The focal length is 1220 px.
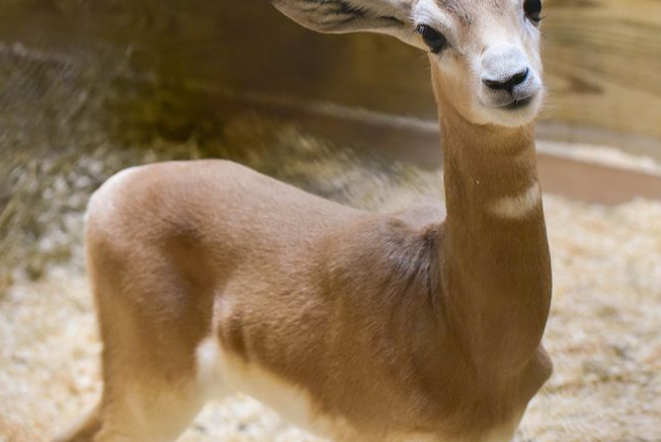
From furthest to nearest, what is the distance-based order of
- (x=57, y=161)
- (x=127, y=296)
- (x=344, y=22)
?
(x=57, y=161) > (x=127, y=296) > (x=344, y=22)

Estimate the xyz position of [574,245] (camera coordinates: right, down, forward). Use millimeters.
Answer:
(549, 56, 2763)

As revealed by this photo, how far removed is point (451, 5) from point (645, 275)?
149 cm

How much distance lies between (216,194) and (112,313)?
220 mm

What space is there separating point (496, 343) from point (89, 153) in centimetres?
172

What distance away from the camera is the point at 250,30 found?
10.4 feet

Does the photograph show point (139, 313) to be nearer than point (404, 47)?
Yes

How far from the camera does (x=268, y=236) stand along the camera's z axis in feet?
5.27

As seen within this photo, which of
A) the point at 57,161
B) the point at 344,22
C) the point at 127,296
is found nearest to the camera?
the point at 344,22

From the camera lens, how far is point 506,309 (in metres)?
1.45

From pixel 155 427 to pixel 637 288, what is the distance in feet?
4.28

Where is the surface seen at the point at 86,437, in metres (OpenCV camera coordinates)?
(-0.35, 0.31, 1.76)

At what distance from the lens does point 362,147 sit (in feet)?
9.76

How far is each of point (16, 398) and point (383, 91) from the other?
4.18 feet

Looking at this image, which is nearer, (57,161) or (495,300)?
(495,300)

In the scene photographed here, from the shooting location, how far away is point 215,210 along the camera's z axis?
5.39 ft

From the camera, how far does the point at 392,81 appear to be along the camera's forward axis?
10.2 ft

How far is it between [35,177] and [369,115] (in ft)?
2.77

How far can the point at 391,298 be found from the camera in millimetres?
1519

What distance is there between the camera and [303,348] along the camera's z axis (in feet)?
5.10

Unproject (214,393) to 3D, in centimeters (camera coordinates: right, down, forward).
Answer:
(-16, 24, 168)

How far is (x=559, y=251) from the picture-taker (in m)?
2.73

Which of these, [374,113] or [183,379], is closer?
[183,379]
